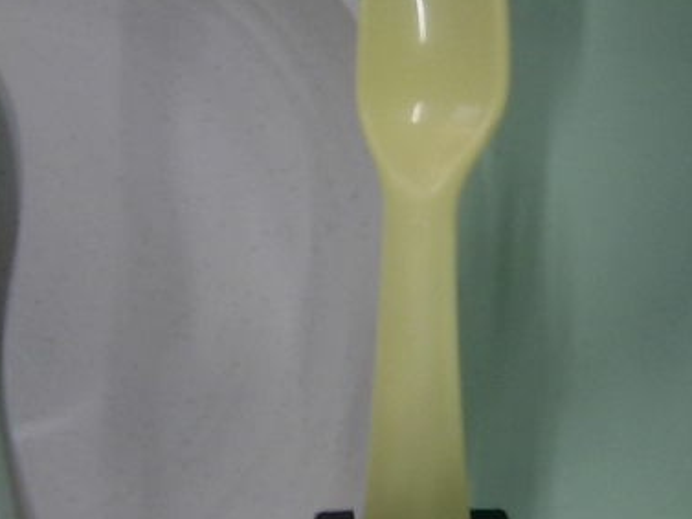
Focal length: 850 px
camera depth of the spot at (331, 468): 7.7 in
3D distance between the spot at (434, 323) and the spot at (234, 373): 2.5 in
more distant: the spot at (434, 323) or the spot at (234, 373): the spot at (234, 373)
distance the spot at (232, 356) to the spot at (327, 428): 1.1 in
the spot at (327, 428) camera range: 7.7 in
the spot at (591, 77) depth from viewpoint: 7.9 in
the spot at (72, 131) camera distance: 7.6 in
